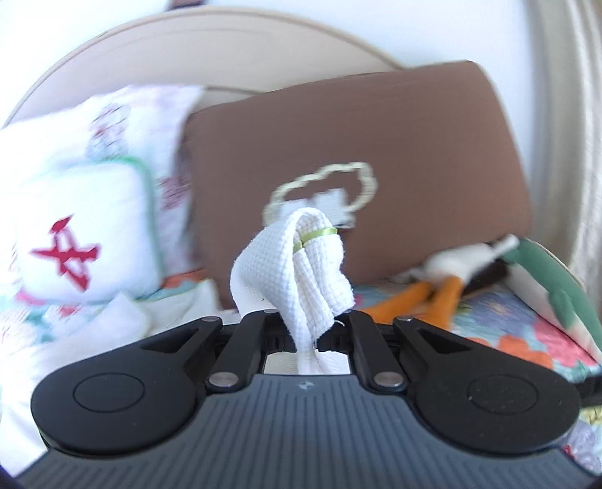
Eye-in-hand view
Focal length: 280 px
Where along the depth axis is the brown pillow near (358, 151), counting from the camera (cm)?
Approximately 38.3 cm
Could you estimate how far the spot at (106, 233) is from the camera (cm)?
Approximately 36.0 cm
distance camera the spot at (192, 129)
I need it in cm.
Approximately 42.1 cm
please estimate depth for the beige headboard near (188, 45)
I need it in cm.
Approximately 43.3 cm
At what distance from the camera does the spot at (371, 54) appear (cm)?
Approximately 48.7 cm
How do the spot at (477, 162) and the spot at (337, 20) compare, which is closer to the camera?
The spot at (477, 162)
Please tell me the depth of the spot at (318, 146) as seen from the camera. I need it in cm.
Approximately 38.4 cm
